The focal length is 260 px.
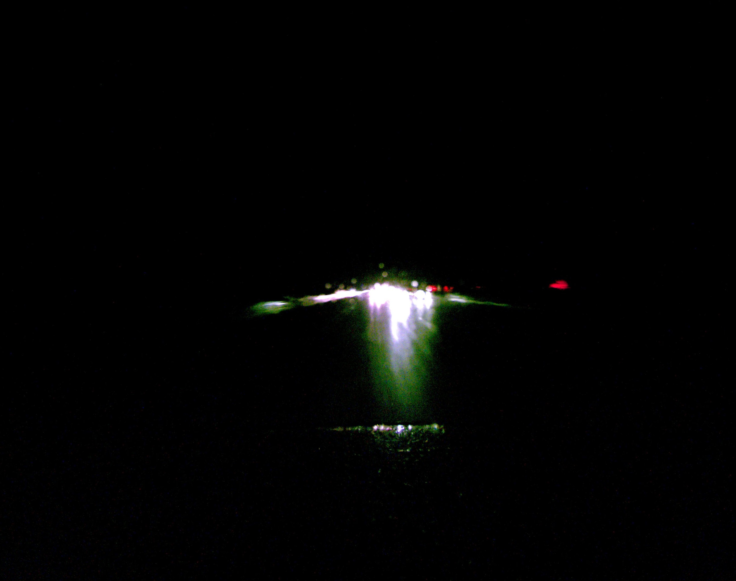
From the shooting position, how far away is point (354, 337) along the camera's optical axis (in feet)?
30.5

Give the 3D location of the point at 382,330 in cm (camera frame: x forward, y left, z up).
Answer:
(1038, -52, -151)

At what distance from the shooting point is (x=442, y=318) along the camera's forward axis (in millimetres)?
13876

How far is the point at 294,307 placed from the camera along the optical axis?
17886 mm

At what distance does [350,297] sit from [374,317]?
36.5 m

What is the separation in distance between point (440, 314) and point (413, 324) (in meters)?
4.38

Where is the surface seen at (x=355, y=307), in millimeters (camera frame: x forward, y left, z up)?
(24395, 1352, -1330)

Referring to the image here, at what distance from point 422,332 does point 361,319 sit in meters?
5.44

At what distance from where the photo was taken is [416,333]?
9.65 meters

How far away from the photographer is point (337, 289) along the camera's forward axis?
152 feet

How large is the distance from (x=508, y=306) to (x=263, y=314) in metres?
17.7

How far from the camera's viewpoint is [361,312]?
1895 cm

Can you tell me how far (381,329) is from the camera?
1071cm

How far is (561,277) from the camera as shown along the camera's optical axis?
52.9 metres

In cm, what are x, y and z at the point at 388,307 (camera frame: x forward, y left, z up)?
(2282, -163, -127)

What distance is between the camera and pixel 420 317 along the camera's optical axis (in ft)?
48.0
